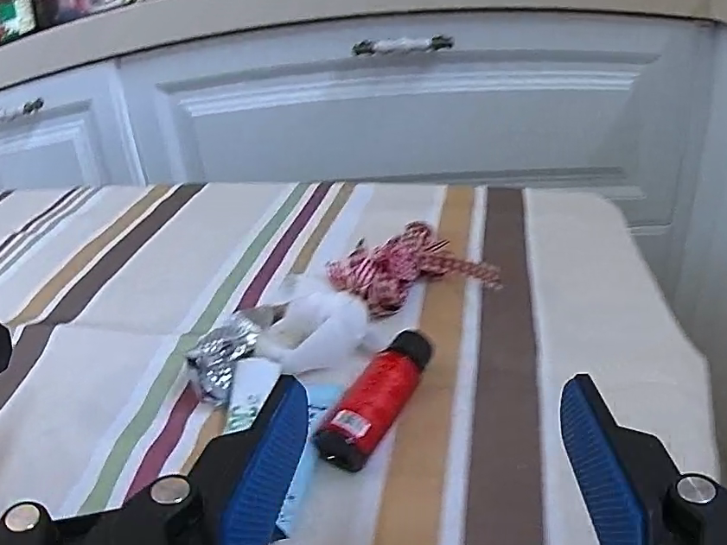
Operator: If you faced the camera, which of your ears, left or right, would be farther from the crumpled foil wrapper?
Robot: left
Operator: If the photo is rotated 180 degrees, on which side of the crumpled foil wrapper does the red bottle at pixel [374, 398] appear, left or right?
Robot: left
